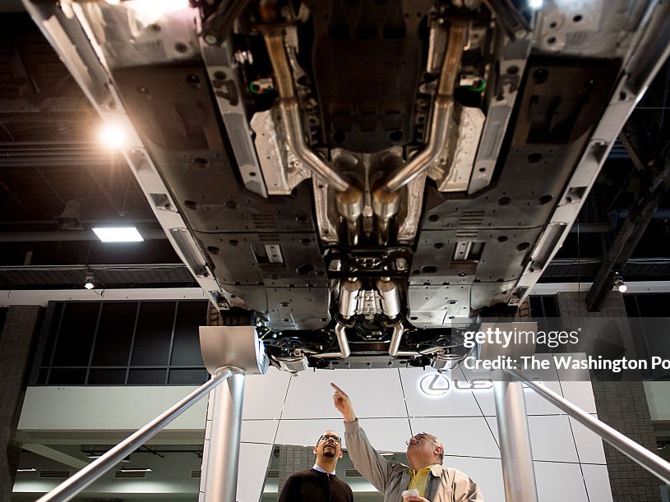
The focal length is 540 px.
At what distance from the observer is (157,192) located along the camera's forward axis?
2545 millimetres

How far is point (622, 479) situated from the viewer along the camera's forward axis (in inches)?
363

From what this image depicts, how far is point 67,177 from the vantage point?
9.30 meters

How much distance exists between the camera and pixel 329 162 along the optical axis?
7.75ft

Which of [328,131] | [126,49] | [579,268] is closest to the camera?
[126,49]

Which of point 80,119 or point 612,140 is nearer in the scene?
point 612,140

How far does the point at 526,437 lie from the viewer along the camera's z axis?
3433 mm

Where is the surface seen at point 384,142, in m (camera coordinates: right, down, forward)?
(0.21, -0.46, 2.28)

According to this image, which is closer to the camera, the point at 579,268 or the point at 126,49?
the point at 126,49

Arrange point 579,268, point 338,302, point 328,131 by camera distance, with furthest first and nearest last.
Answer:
point 579,268 > point 338,302 > point 328,131

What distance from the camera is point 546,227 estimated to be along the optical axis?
8.75 feet

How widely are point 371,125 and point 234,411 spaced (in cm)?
226

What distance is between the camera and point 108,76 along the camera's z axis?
203 centimetres

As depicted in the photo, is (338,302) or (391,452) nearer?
(338,302)

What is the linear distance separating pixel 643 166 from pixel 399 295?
4.97 meters

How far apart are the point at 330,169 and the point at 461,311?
160 cm

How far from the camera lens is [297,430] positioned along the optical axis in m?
8.19

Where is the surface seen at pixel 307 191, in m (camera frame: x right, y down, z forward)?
(-0.13, -0.29, 2.56)

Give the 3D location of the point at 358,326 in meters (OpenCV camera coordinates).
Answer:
(0.18, 0.57, 4.02)

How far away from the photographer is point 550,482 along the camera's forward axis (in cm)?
795

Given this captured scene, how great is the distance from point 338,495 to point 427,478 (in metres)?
0.75

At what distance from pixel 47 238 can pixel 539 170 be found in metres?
9.15

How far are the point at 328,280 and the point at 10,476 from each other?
36.8 ft
